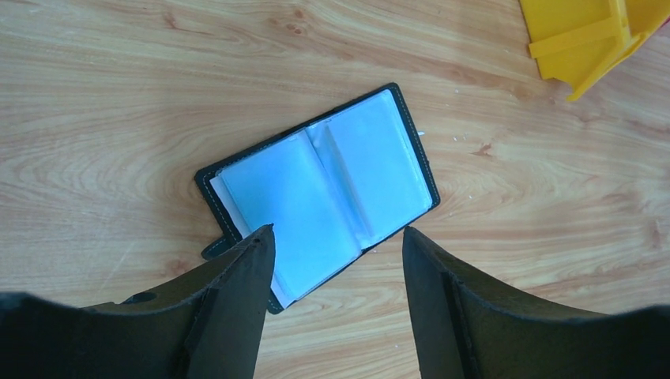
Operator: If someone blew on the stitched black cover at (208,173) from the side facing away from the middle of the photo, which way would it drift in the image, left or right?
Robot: right
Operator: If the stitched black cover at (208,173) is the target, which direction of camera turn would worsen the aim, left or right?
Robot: right
